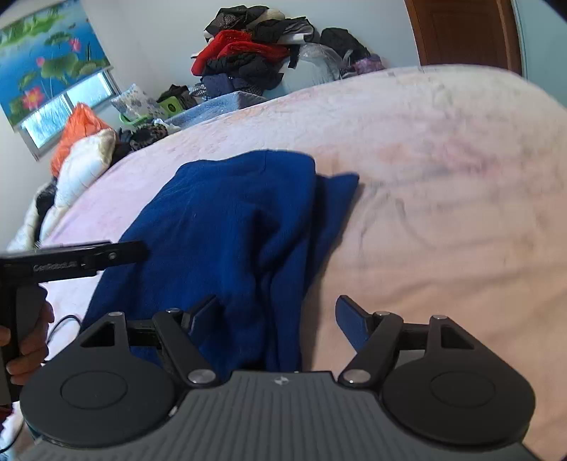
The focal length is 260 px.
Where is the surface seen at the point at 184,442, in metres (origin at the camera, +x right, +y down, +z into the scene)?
(-0.018, 0.037, 0.034)

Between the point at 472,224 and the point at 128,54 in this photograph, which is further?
the point at 128,54

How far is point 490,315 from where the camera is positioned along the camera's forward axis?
108mm

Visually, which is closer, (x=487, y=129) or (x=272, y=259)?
(x=272, y=259)

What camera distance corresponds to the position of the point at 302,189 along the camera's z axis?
220 mm

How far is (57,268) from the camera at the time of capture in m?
0.147

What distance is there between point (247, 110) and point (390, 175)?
461 mm

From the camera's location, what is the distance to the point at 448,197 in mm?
179

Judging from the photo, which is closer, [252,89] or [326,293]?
[326,293]

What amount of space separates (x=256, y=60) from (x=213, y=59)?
1.006 ft

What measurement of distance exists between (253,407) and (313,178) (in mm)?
204

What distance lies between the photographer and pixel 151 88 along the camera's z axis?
2368mm

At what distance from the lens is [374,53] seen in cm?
162.1

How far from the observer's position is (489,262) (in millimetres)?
129

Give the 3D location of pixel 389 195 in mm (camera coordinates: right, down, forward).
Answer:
(90, -35, 207)

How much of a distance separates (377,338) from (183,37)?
2934 mm

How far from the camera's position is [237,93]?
833mm
